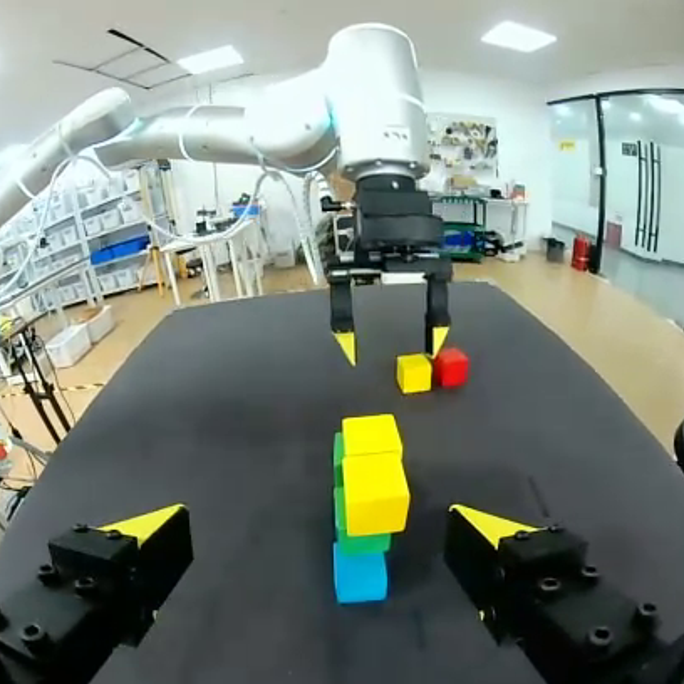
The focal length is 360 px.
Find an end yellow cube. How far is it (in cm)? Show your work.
Location: (366, 433)
Edge pixels: (342, 436), (398, 434)
Apparent size = √((398 - 342)² + (436 - 434)²) = 56 px
True size ≈ 3.0 cm
Depth = focal length × true size / apparent size = 360 × 3.0 / 56 = 19.3 cm
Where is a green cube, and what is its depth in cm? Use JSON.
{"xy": [351, 545], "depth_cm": 18.7}
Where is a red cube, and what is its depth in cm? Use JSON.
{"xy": [451, 364], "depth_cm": 36.8}
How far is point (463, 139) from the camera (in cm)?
342.2
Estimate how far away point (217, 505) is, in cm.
26.5
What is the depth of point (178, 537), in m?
0.09
